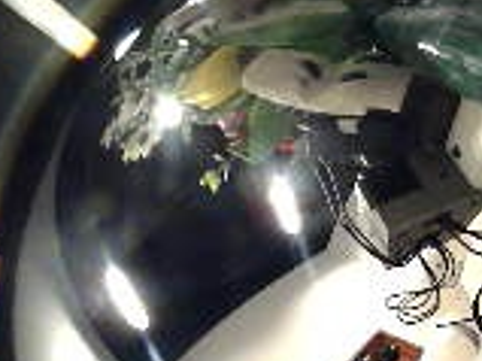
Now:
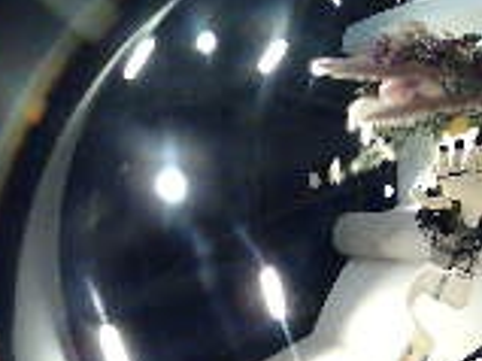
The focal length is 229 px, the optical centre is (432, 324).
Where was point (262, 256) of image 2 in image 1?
[271, 173]
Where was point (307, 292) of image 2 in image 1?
[321, 206]
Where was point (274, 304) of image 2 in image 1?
[287, 219]
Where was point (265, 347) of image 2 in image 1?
[281, 263]
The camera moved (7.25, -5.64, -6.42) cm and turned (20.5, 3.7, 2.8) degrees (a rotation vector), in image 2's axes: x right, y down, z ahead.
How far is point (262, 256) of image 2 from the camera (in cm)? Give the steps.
In image 1: (271, 173)
Lens distortion: too large to triangulate
Depth by eye ≈ 200.0 cm
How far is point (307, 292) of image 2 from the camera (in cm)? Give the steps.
In image 1: (321, 206)
Lens distortion: too large to triangulate
Depth by eye ≈ 261.7 cm
